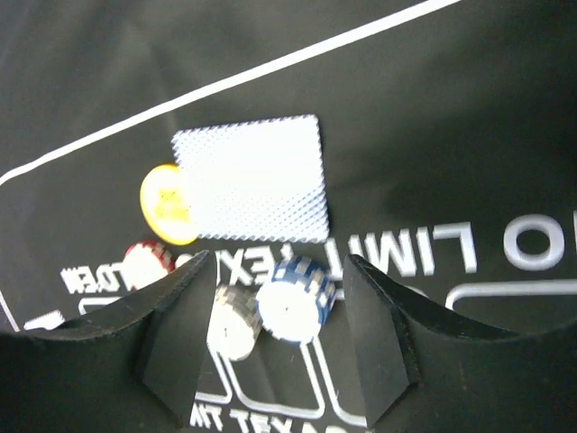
- From the camera's angle, does the yellow disc head right if it's pushed away from the chip at x=295, y=301?
- No
- If a curtain were drawn across the photo starting from the right edge, would the yellow disc be hidden before the centre is?
- No
